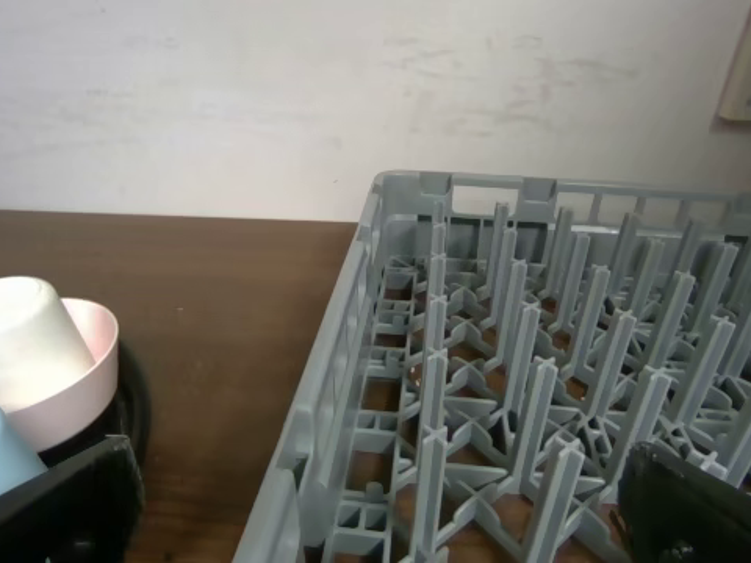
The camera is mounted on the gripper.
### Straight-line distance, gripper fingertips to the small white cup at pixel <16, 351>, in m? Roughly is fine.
around 0.29 m

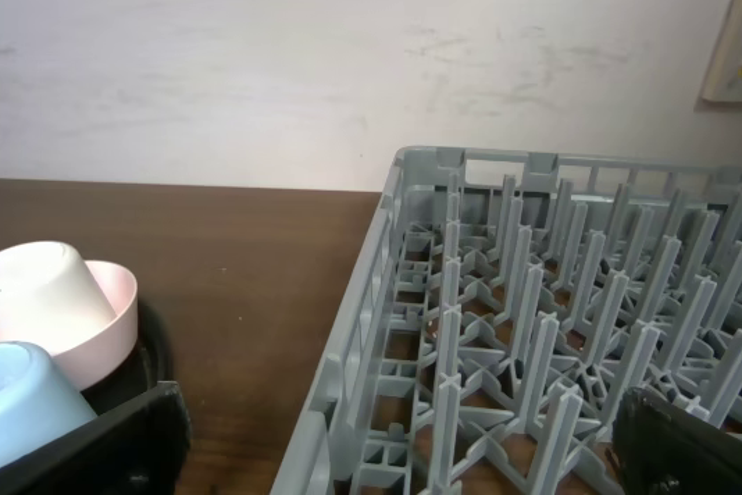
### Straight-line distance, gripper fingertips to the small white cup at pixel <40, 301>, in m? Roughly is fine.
around 0.29 m

